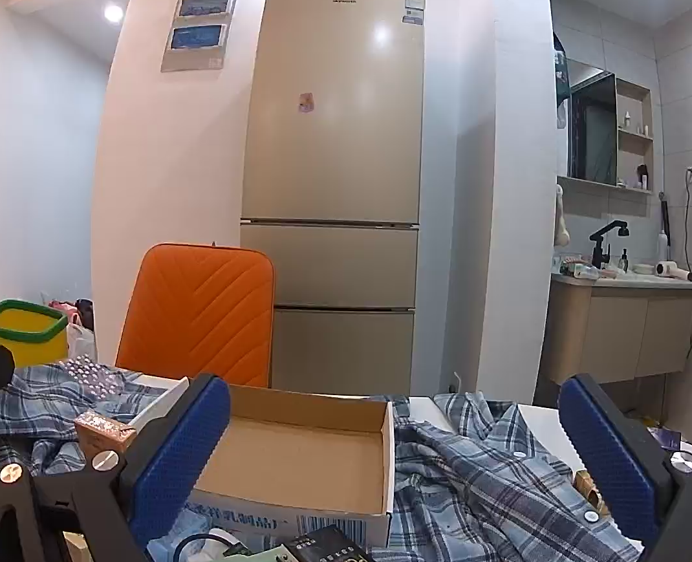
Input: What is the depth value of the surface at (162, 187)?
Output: Looks like 1.581 m.
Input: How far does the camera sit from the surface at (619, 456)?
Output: It's about 0.064 m away.
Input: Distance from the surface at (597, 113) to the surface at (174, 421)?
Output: Around 2.004 m.
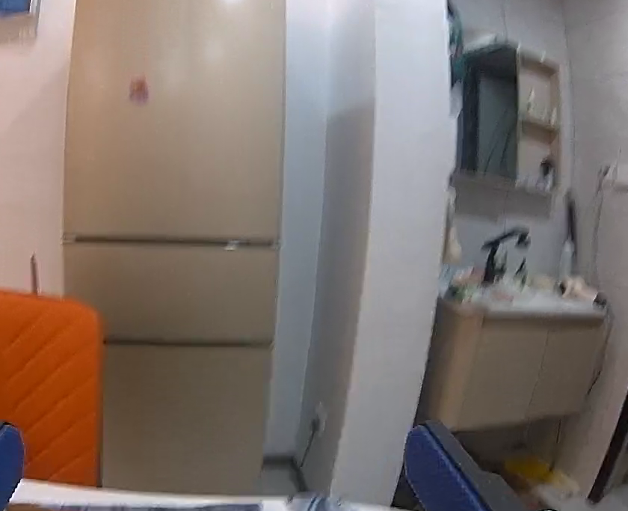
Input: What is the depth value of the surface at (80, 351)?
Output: Looks like 0.591 m.
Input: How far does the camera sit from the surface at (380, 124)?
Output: It's about 1.182 m away.
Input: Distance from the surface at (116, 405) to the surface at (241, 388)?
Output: Around 0.318 m.
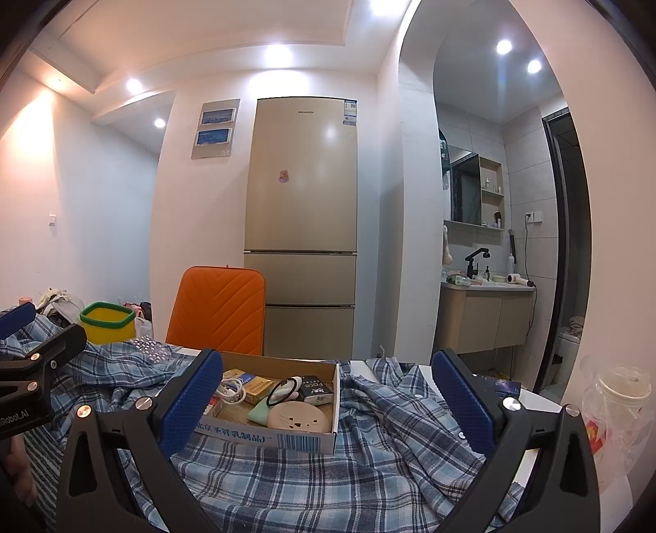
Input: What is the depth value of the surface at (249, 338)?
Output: Looks like 0.671 m.
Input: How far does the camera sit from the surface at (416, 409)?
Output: It's about 0.296 m away.
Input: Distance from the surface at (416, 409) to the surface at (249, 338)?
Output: Around 0.508 m.
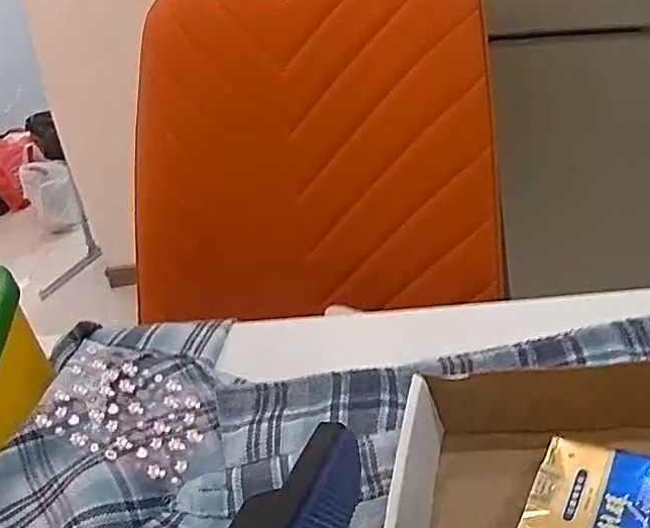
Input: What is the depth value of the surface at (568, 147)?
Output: Looks like 0.905 m.
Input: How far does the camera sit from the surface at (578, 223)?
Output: It's about 0.981 m away.
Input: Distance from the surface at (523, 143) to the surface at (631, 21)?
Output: Around 0.255 m.
